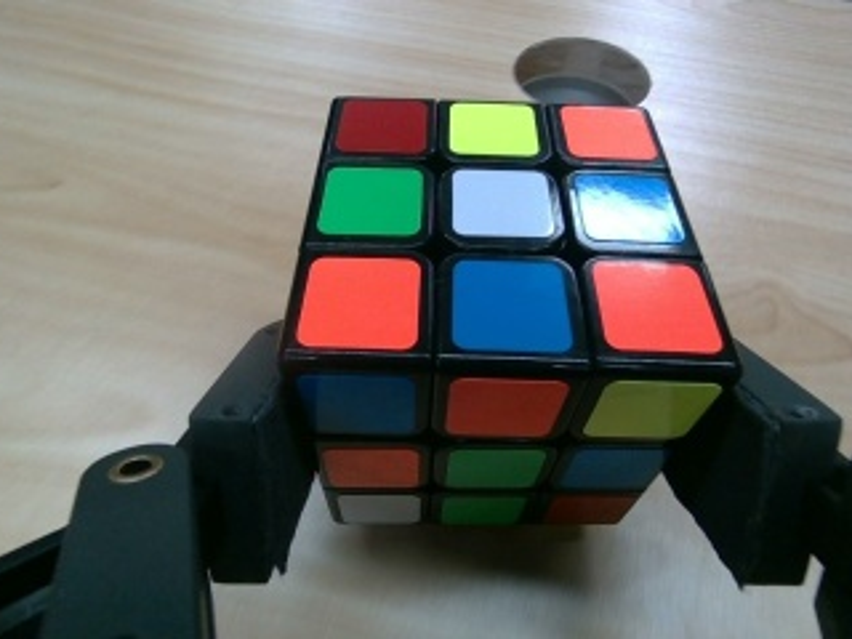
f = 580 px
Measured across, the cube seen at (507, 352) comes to 0.051 m.
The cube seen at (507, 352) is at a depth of 0.064 m.
